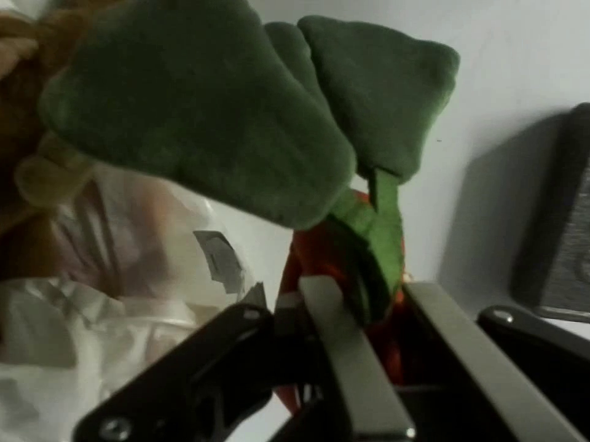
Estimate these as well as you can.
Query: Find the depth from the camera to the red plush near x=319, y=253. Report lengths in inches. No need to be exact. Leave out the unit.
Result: 5
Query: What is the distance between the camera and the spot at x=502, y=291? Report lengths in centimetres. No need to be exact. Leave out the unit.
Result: 31
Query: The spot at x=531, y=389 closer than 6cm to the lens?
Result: No
